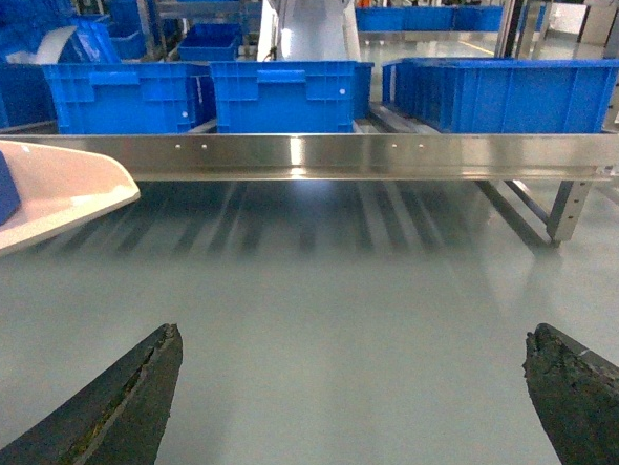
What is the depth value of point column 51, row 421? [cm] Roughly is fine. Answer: 7 centimeters
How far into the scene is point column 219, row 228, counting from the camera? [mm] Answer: 1319 millimeters
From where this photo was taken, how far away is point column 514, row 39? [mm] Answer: 1487 millimeters
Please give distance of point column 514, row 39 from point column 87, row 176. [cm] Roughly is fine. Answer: 160 centimeters
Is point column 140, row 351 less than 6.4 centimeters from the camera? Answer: no
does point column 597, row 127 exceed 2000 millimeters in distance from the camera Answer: no
